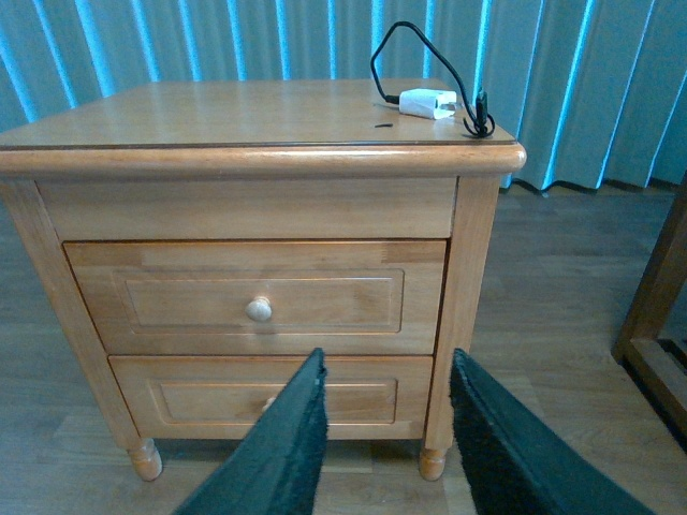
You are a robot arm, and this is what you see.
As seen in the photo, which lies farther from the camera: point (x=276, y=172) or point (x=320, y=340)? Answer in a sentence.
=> The more distant is point (x=320, y=340).
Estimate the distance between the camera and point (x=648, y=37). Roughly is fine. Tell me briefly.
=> Close to 1294 mm.
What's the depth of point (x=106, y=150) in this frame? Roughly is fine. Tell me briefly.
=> About 355 mm from the camera.
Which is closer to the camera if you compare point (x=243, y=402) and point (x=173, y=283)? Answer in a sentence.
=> The nearer one is point (x=173, y=283).
